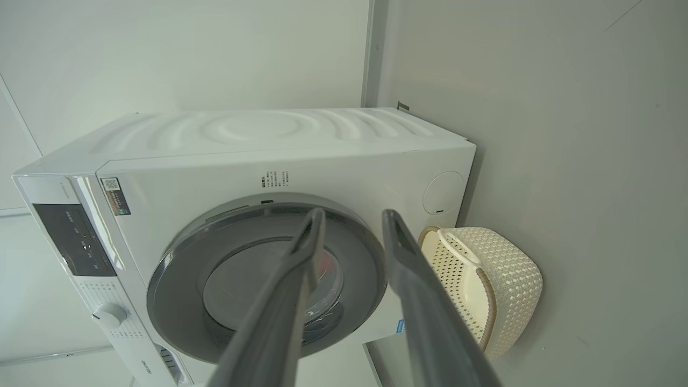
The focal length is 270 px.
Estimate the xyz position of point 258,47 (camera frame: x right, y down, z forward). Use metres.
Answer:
(-0.256, -0.439, 0.806)

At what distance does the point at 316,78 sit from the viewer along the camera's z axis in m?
0.878

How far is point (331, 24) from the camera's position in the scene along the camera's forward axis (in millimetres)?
819

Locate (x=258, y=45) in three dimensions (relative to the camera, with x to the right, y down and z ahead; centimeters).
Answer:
(-25.7, -44.2, 80.3)

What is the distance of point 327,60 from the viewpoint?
0.863 m

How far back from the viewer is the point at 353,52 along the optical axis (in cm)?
87.0

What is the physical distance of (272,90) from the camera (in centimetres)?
86.4

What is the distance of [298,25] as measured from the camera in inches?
31.53

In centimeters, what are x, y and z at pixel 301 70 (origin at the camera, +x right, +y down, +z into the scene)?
(-13.1, -39.0, 85.5)

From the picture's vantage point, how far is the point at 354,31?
840 mm

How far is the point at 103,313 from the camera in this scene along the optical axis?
0.447 metres

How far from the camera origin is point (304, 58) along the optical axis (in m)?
0.846
